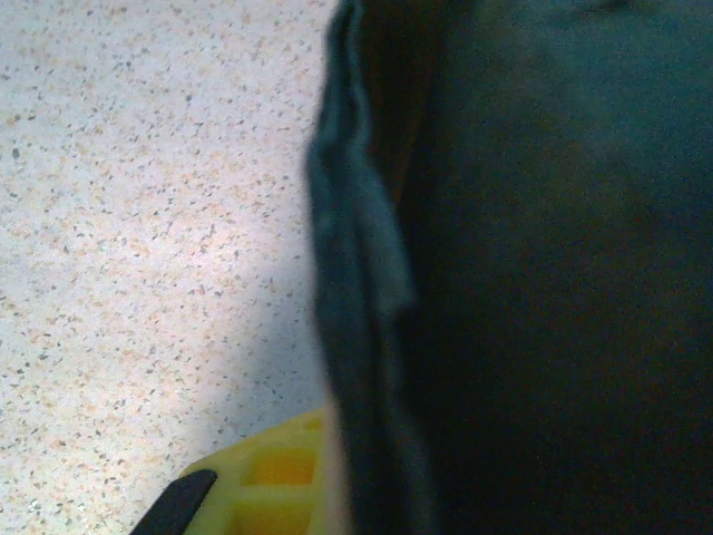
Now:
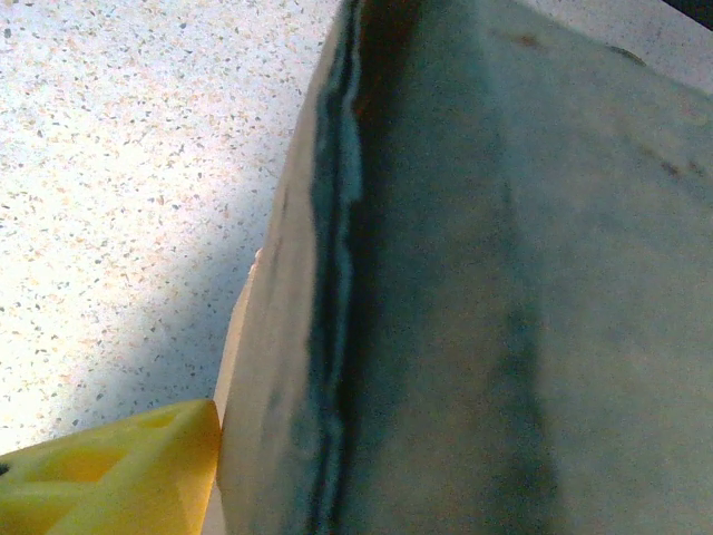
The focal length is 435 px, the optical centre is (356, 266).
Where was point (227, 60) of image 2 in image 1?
[241, 123]
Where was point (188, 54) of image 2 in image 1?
[200, 126]
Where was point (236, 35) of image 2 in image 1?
[245, 93]
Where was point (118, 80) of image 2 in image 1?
[134, 173]
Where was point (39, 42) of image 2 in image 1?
[48, 155]
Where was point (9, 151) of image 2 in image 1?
[39, 275]
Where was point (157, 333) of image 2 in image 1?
[225, 435]
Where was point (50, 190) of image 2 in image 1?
[87, 306]
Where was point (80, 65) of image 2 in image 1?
[93, 167]
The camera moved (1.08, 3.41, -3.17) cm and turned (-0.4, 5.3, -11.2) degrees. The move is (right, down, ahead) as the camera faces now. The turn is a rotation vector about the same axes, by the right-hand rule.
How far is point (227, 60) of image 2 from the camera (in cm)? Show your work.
In image 1: (241, 123)
Lens distortion: small
Corrected for the turn = (241, 123) rotated by (0.4, -5.3, 11.2) degrees = (228, 92)
Disparity in y = 92 − 60 = 32 px
Pixels from centre = 92 − 266 = -174 px
Depth = (focal length × move down − pixels from centre × move ahead) / disparity = (435 × 3.41 − (-174) × (-3.17)) / 32 = (1483.35 − 551.58) / 32 = 931.77 / 32 = 29.1 cm
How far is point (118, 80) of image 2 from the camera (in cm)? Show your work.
In image 1: (134, 173)
Lens distortion: small
Corrected for the turn = (134, 173) rotated by (0.4, -5.3, 11.2) degrees = (105, 117)
Disparity in y = 117 − 80 = 37 px
Pixels from centre = 117 − 266 = -149 px
Depth = (focal length × move down − pixels from centre × move ahead) / disparity = (435 × 3.41 − (-149) × (-3.17)) / 37 = (1483.35 − 472.33) / 37 = 1011.02 / 37 = 27.3 cm
